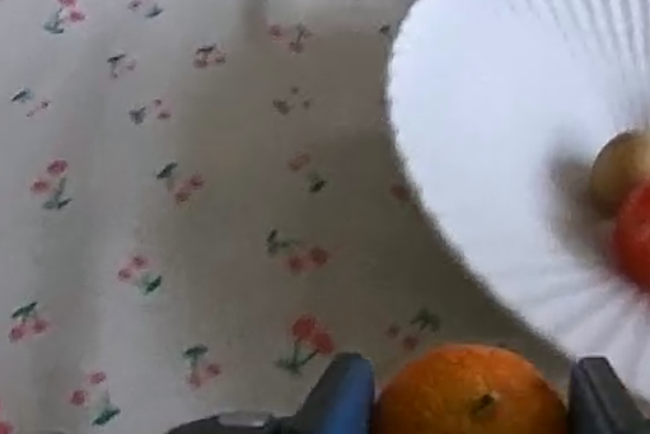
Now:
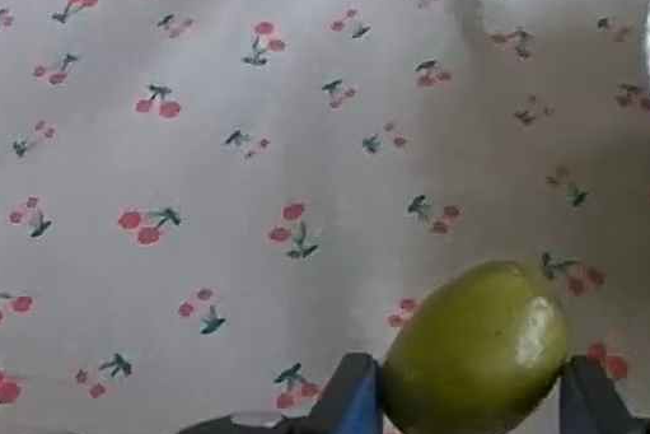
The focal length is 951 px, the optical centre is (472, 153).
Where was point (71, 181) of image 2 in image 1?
out of view
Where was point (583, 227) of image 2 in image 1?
[315, 212]
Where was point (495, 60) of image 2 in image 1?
[269, 51]
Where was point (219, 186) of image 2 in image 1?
out of view
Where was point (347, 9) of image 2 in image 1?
out of view
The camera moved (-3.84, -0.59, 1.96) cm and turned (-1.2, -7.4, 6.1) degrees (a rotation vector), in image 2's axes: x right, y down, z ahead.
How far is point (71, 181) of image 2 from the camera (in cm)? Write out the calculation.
In image 1: out of view, so can't triangulate
Estimated depth ≈ 25.8 cm
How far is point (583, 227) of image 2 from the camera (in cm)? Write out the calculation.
In image 1: (315, 212)
Lens distortion: small
Corrected for the turn = (315, 212) rotated by (1.2, 7.4, -6.1) degrees = (445, 201)
Parallax in x = 445 - 583 = -138 px
Pixels from centre = 445 - 472 = -27 px
Depth = (focal length · move right - pixels from centre · move ahead) / parallax = (951 · (-3.84) - (-27) · 1.96) / (-138) = (-3651.84 - (-52.92)) / (-138) = -3598.92 / (-138) = 26.1 cm
